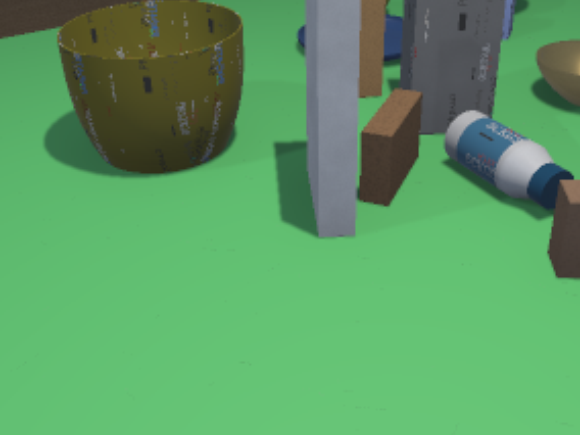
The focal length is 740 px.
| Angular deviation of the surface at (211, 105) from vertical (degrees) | 7 |
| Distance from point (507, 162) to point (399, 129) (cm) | 7.9 |
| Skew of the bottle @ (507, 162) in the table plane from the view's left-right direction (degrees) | 63 |
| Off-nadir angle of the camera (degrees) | 57 |
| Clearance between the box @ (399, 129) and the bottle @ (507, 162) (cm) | 2.1 |
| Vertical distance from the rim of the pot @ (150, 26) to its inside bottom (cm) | 9.6 |
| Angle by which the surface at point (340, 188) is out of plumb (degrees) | 0 |
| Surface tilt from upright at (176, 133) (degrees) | 12 |
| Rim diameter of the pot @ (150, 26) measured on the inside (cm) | 14.4 |
